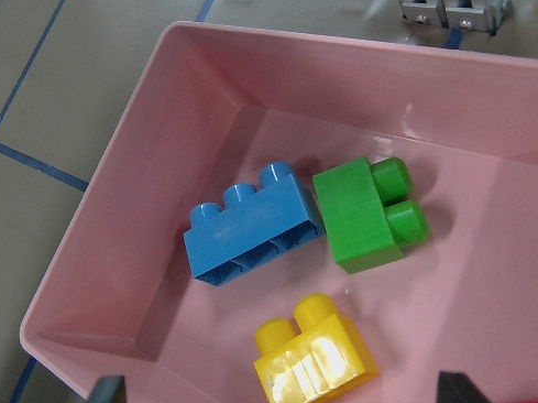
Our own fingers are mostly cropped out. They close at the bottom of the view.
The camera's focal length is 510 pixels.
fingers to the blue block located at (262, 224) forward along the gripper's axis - 19.3 cm
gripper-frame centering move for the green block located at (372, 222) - right 6.8 cm, then up 2.8 cm
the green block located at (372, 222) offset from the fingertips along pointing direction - 15.7 cm
